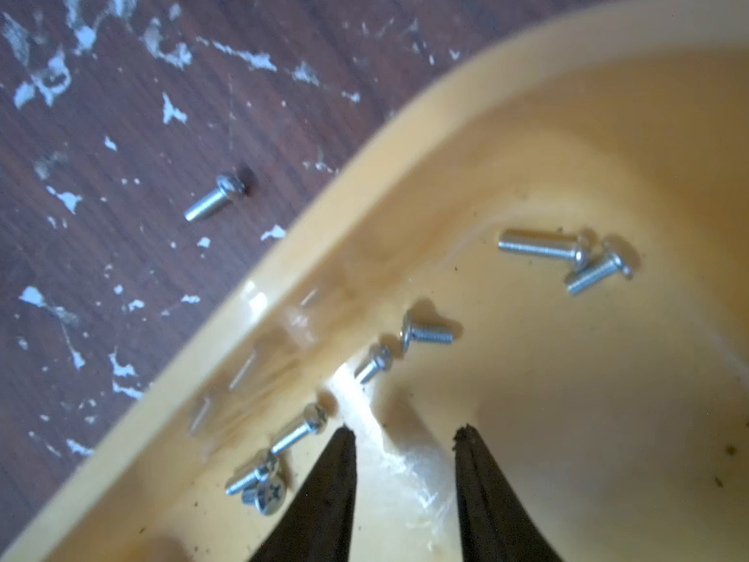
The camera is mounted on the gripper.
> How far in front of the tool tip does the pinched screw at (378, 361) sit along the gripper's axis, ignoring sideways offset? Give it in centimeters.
About 2.1 centimeters.
